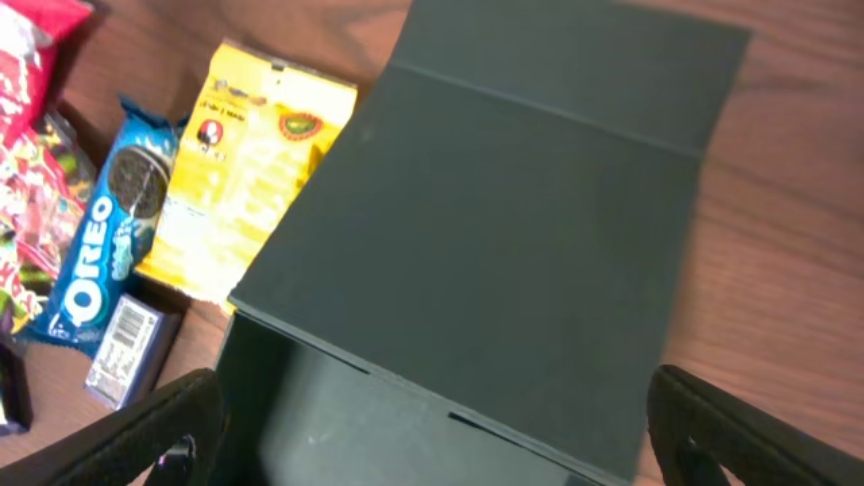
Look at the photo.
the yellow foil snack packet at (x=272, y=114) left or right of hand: Left.
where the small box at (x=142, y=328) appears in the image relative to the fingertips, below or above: Above.
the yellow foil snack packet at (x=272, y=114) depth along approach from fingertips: 0.215 m.
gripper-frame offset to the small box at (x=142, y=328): 0.197 m to the left, 0.107 m down, 0.173 m forward.
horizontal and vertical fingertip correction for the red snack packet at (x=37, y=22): 0.290 m to the left, 0.085 m up.
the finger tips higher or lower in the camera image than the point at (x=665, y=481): Higher.
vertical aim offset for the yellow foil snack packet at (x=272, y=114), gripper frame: 0.029 m up.
